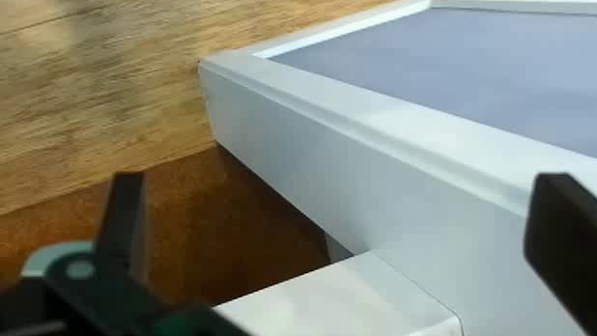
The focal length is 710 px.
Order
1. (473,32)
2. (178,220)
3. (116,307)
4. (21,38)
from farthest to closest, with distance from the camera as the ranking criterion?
(178,220), (21,38), (473,32), (116,307)

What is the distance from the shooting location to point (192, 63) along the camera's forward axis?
3.740ft

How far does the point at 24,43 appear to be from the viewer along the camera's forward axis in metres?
1.037

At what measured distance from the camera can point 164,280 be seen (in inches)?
47.59

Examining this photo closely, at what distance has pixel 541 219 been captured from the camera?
0.535ft

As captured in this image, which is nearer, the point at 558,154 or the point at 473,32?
the point at 558,154

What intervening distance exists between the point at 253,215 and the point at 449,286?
73.9 centimetres

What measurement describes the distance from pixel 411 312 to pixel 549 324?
132mm

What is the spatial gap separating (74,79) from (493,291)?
798 mm

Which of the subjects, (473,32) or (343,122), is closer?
(343,122)

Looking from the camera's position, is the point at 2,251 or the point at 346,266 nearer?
the point at 346,266

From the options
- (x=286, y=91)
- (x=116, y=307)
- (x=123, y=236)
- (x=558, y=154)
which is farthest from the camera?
(x=286, y=91)

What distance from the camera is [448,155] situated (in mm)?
490

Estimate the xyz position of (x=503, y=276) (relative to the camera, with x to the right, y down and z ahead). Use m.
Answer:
(0.122, 0.065, 0.454)

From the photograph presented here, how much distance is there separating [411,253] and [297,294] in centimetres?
10.0

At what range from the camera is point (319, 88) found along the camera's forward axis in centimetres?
75.5

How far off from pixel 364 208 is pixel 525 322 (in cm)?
20.6

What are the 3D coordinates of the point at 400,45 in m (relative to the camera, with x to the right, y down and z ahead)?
(0.130, -0.160, 0.940)

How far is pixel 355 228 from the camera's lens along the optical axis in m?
0.667

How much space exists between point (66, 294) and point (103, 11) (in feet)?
3.391

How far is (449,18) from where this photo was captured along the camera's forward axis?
103.6 centimetres

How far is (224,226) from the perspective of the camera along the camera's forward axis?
1224 mm

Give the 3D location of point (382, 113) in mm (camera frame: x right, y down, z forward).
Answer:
(70, -47, 621)
